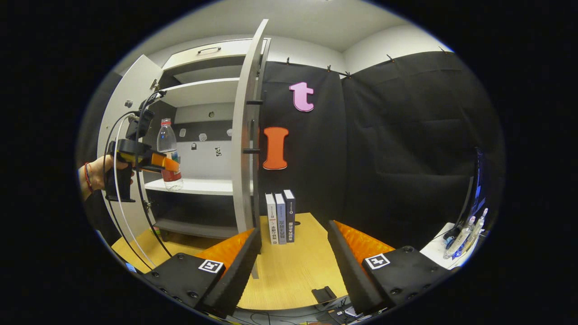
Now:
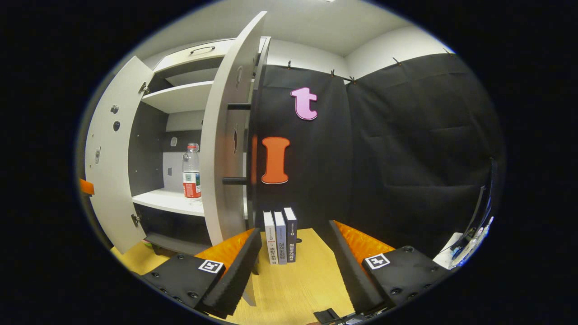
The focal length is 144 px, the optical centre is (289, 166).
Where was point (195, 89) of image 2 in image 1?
[205, 85]
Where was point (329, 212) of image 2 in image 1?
[325, 195]
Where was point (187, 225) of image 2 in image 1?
[198, 208]
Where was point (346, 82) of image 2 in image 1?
[341, 77]
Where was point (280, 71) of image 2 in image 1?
[279, 67]
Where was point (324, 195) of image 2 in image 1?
[321, 181]
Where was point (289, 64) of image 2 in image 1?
[287, 60]
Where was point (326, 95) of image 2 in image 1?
[322, 89]
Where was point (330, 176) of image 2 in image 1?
[326, 163]
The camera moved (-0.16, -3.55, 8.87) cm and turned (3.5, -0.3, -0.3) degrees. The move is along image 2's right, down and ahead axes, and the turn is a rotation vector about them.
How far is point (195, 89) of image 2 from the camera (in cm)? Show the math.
Same point in image 1: (205, 85)
Lens distortion: too large to triangulate
Depth ≈ 38.4 cm
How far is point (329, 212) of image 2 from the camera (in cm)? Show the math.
Same point in image 1: (325, 195)
Lens distortion: too large to triangulate
Depth ≈ 100.9 cm
